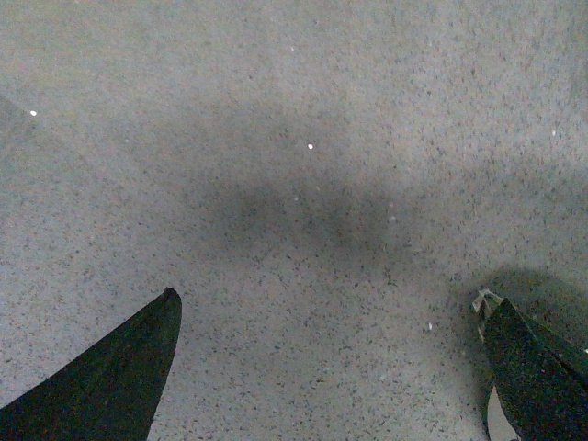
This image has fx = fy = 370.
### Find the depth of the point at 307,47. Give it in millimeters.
Close to 369 mm.

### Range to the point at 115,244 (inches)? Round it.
It's roughly 12 in from the lens.

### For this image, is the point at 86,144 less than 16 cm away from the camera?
no

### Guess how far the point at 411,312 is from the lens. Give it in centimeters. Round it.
Estimated at 26 cm.

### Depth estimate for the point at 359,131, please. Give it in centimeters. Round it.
Approximately 32 cm.

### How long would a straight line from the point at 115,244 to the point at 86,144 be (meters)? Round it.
Around 0.13 m.

